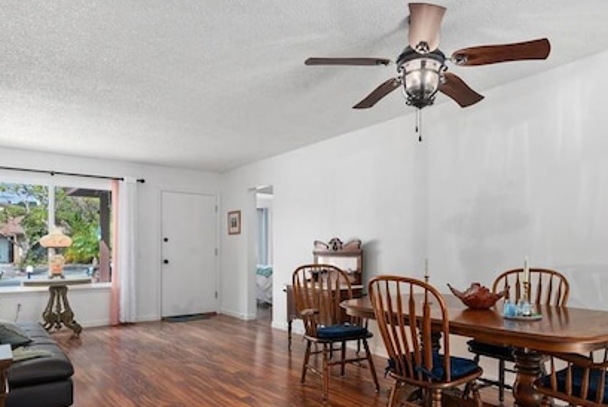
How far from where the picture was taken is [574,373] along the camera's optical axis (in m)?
2.00

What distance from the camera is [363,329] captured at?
10.8 feet

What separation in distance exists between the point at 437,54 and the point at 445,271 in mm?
2094

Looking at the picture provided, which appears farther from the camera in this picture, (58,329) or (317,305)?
(58,329)

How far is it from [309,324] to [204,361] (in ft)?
5.05

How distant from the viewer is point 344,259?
15.6 ft

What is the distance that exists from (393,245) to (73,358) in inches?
136

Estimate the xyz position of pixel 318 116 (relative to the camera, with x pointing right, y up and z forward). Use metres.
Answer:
(0.17, 0.86, 4.40)

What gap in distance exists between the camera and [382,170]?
4534mm

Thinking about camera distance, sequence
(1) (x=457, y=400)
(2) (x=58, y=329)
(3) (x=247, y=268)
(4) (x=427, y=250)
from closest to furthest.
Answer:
(1) (x=457, y=400)
(4) (x=427, y=250)
(2) (x=58, y=329)
(3) (x=247, y=268)

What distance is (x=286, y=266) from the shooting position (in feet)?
19.5

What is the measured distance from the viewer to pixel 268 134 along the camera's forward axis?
507 centimetres

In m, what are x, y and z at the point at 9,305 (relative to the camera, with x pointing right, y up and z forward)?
(-3.77, -1.34, 5.77)

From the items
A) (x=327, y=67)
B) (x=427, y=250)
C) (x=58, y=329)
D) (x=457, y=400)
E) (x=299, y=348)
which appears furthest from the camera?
(x=58, y=329)

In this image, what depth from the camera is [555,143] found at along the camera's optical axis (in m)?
3.07

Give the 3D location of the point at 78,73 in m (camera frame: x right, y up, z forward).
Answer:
(-1.65, 0.94, 3.43)

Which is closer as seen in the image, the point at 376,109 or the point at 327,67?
the point at 327,67

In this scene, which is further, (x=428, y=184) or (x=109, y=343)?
(x=109, y=343)

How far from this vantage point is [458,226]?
3.70 metres

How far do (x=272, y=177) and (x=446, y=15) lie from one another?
4112mm

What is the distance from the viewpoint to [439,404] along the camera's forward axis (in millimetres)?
2135

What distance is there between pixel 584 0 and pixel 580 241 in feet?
5.04

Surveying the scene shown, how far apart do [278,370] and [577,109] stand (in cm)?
321
